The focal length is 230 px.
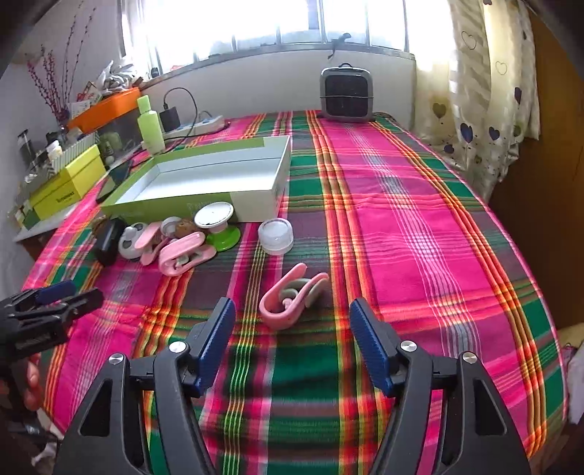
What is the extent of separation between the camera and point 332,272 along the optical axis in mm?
164

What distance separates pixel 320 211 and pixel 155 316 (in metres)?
0.176

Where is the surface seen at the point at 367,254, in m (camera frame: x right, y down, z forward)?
(0.062, 0.007, 0.172)

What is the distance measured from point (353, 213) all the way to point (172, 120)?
56.9 cm

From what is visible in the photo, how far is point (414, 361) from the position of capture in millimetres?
62

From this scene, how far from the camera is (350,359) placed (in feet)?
0.377

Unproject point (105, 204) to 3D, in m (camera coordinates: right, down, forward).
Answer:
(-0.249, -0.054, 0.223)

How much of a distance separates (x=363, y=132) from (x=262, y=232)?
343 mm

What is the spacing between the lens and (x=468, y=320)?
115 mm

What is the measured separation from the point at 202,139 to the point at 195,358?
506 mm

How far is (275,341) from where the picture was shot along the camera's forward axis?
0.425 ft

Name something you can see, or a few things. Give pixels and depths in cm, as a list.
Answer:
- small translucent round jar [276, 236]: 17.3 cm
- pink-and-green plaid tablecloth [402, 227]: 19.0 cm
- grey square heater [346, 94]: 39.5 cm

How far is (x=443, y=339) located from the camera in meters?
0.111

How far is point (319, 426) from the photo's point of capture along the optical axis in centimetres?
8.9

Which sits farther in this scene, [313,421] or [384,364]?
[313,421]

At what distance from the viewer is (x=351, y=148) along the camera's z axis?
325 millimetres

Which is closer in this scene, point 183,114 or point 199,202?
point 199,202

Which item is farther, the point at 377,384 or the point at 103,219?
the point at 103,219
